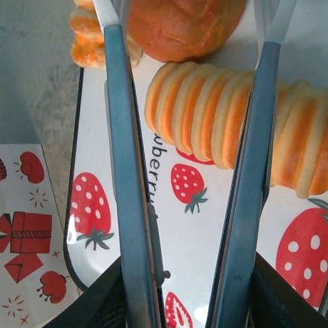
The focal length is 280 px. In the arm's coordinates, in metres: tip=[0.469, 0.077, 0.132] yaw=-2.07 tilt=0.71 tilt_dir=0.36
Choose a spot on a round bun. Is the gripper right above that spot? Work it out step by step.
Round bun: pixel (185, 24)
Where the gripper would land: (189, 264)
Gap right in the image ~ -0.052 m
Gap up in the image ~ 0.123 m
Image right, in the arm's axes = (cos(yaw), sin(yaw)) = (cos(-2.07), sin(-2.07)) = (-0.479, -0.878)
Image up, in the arm's axes = (-sin(yaw), cos(yaw)) = (0.878, -0.479)
Move = gap right * image right + gap up * image up = -0.052 * (-0.479, -0.878) + 0.123 * (0.878, -0.479) = (0.133, -0.013) m
Target = tip + move = (0.469, 0.077) + (0.133, -0.013) = (0.602, 0.064) m
Length of the move = sqrt(0.133**2 + (-0.013)**2) = 0.134 m
Lined up (within 0.02 m)? 0.134 >= 0.02, so no
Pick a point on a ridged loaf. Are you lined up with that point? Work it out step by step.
Ridged loaf: pixel (197, 113)
Where the gripper would land: (189, 264)
Gap right in the image ~ -0.043 m (measured in the arm's xy plane; from this camera angle, the point appears right of the landing spot)
Gap up in the image ~ 0.064 m
Image right, in the arm's axes = (cos(yaw), sin(yaw)) = (cos(-2.07), sin(-2.07)) = (-0.479, -0.878)
Image up, in the arm's axes = (-sin(yaw), cos(yaw)) = (0.878, -0.479)
Move = gap right * image right + gap up * image up = -0.043 * (-0.479, -0.878) + 0.064 * (0.878, -0.479) = (0.077, 0.007) m
Target = tip + move = (0.469, 0.077) + (0.077, 0.007) = (0.546, 0.084) m
Length of the move = sqrt(0.077**2 + 0.007**2) = 0.077 m
Lined up (within 0.02 m)? 0.077 >= 0.02, so no
